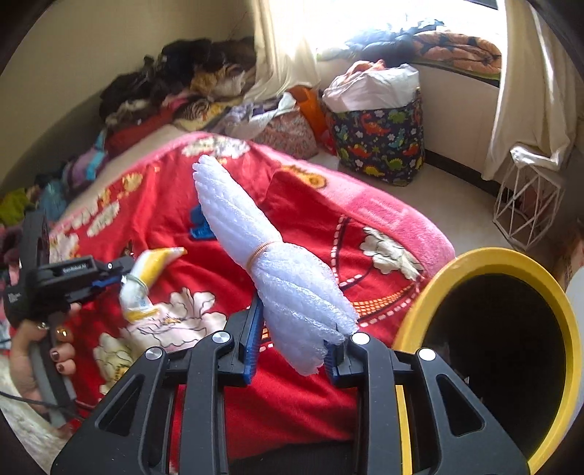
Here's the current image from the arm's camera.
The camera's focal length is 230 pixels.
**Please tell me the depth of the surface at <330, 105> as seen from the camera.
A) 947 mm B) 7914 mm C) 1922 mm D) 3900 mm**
A

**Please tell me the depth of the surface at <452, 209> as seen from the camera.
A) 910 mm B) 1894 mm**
A

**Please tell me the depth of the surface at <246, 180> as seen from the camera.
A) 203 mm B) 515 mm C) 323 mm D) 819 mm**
C

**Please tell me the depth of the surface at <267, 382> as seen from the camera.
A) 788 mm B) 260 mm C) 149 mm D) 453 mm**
C

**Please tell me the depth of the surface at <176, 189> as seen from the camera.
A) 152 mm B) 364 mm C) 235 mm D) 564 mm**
B

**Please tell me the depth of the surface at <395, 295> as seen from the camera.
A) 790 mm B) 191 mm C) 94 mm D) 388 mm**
B

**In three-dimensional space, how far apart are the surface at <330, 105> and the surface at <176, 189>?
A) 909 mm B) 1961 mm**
A

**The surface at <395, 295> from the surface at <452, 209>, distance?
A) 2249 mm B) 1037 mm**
B

